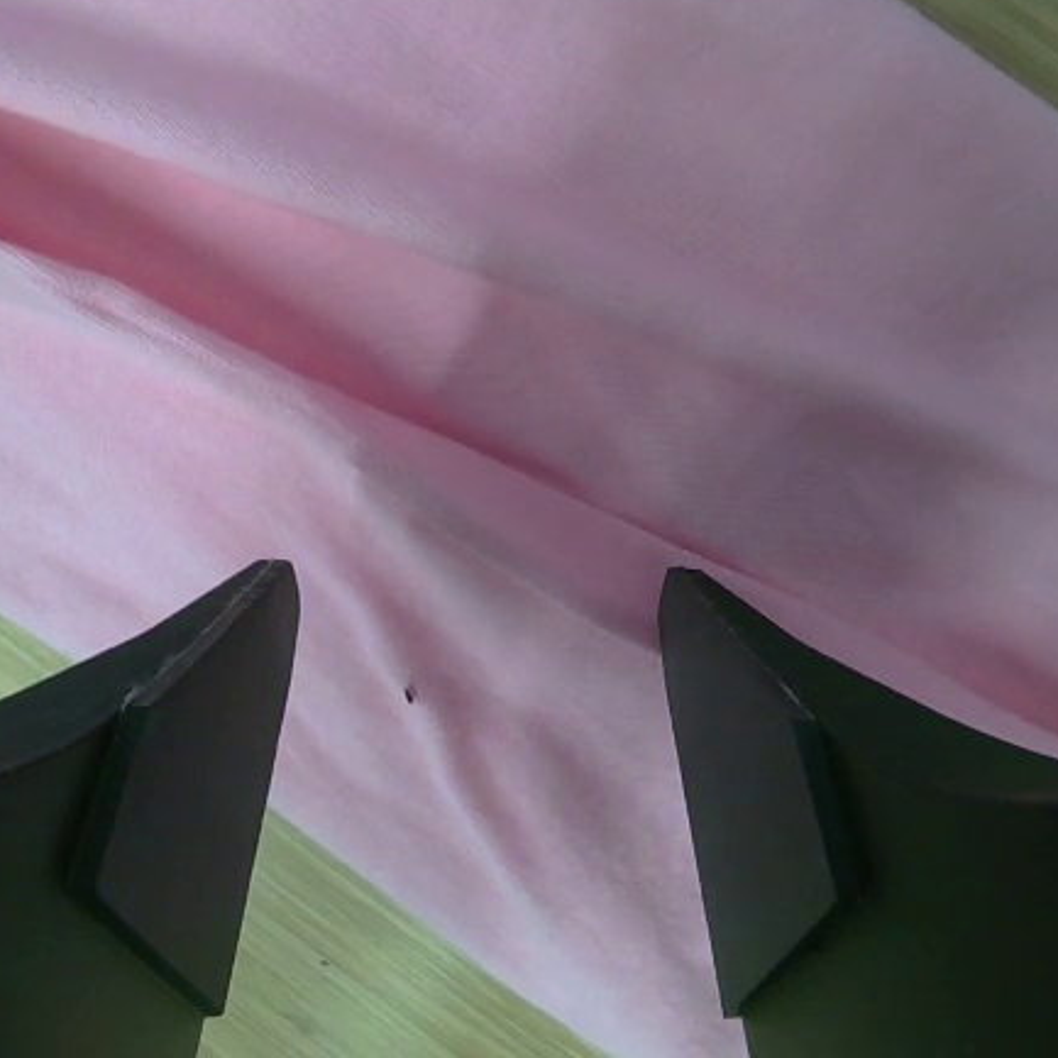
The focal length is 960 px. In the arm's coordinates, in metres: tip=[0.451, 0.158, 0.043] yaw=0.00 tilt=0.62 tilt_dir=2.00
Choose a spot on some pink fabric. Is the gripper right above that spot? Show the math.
Pink fabric: pixel (482, 252)
Going straight down, the gripper lands at: (502, 544)
Error right in the image: about -0.006 m
Error up in the image: about 0.048 m
Image right, in the arm's axes = (cos(yaw), sin(yaw)) = (cos(0.00), sin(0.00)) = (1.000, 0.000)
Image up, in the arm's axes = (-sin(yaw), cos(yaw)) = (0.000, 1.000)
Move = error right * image right + error up * image up = -0.006 * (1.000, 0.000) + 0.048 * (0.000, 1.000) = (-0.006, 0.048) m
Target = tip + move = (0.451, 0.158) + (-0.006, 0.048) = (0.445, 0.206) m
Distance to move = sqrt((-0.006)^2 + 0.048^2) = 0.048 m
Lined up (within 0.02 m)? 0.048 >= 0.02, so no
